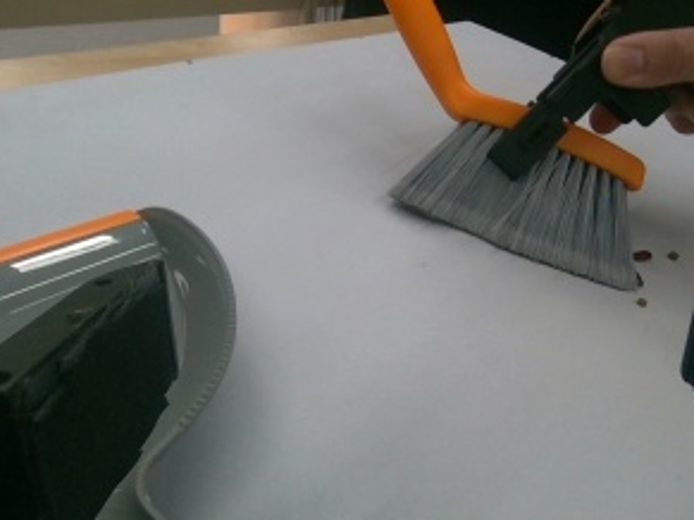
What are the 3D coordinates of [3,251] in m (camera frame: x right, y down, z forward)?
(-0.148, -0.004, 0.231)

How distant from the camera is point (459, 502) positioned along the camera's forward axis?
0.17m

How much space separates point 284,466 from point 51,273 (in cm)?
13.1

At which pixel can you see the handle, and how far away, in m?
(428, 46), 0.286 m

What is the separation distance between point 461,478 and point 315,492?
0.168ft

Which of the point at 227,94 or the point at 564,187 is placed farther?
the point at 227,94

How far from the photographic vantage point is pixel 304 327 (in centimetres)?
22.5

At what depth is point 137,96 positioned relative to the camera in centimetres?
37.3

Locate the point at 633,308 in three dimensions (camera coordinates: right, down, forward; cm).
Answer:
(15.0, 2.6, 26.2)

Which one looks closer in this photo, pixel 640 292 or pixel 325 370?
pixel 325 370

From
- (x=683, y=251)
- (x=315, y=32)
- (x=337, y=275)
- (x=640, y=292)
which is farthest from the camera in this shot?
(x=315, y=32)

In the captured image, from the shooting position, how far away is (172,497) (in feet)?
0.53

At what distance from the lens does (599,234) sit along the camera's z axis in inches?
11.02

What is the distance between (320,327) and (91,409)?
0.523ft

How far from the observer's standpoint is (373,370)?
211 millimetres

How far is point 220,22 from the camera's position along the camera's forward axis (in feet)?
5.23

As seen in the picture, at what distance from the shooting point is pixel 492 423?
19.7cm

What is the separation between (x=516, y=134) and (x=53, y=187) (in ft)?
0.81
